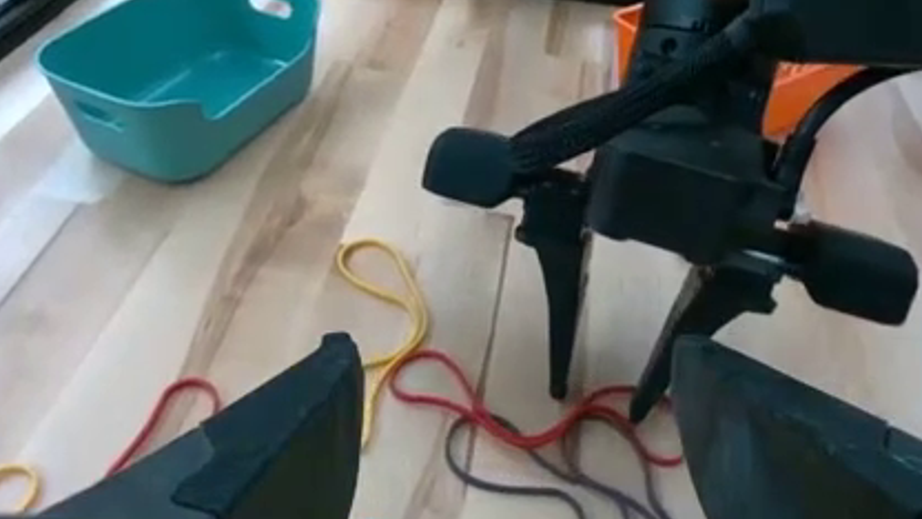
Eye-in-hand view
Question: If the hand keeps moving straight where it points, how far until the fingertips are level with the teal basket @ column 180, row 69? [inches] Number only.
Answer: 15.3

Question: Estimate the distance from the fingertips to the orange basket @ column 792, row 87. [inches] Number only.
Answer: 15.4

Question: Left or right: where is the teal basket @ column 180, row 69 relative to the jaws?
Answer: left

